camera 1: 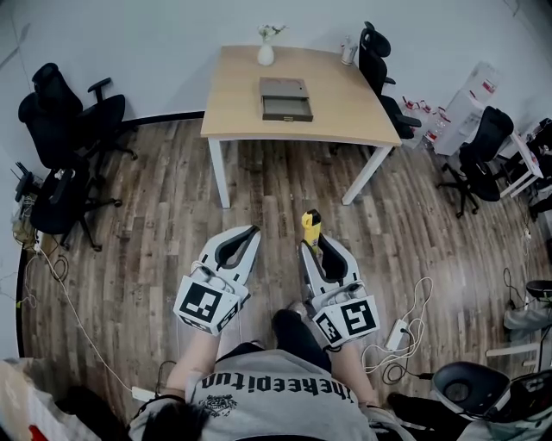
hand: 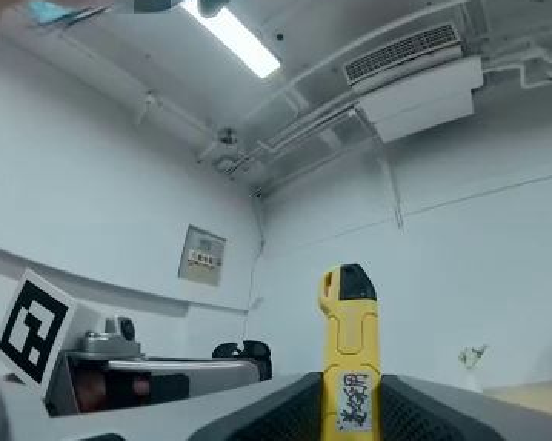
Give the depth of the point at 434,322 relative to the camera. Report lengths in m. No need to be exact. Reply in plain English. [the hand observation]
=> Seen from the camera, the point at 434,322 lies at a depth of 1.2 m.
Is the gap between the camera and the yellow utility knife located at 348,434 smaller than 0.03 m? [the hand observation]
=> no
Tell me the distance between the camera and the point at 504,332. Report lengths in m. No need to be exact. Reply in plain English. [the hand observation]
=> The camera is separated from the point at 504,332 by 0.8 m.
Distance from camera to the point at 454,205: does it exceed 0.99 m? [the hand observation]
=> yes
